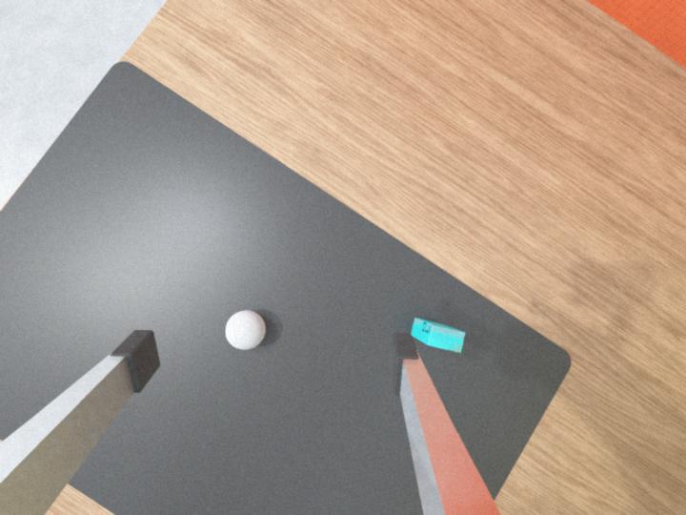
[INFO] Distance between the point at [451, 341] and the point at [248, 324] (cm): 21.1
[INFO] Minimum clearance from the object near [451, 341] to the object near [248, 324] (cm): 17.0
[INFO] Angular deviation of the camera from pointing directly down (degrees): 5
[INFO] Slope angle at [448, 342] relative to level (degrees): 0
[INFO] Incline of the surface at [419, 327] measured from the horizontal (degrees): 90
